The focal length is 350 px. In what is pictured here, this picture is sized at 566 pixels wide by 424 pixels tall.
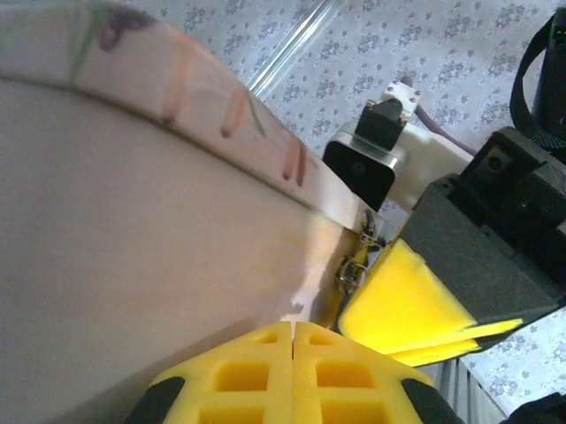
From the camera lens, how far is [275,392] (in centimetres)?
6.0

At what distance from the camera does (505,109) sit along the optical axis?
61.4 cm

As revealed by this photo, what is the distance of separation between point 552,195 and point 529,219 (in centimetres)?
1.0

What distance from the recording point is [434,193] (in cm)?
12.7

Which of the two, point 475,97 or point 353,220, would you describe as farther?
point 475,97

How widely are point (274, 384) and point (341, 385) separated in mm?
19

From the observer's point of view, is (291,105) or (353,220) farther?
(291,105)

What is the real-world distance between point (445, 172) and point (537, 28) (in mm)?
638

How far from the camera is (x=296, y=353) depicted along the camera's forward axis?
0.239 feet

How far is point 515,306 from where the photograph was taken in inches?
4.11

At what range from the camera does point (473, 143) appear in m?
0.64

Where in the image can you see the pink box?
[133, 220]

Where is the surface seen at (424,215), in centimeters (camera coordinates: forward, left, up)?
(11.8, -4.9, -0.1)

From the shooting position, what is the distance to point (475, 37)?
24.99 inches

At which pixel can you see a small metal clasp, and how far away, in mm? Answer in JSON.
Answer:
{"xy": [354, 265], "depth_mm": 132}

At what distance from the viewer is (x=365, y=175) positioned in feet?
0.57

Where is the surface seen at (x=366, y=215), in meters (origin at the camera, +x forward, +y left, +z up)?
(0.139, -0.034, -0.002)

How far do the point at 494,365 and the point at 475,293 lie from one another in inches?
26.58

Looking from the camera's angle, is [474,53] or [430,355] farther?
[474,53]
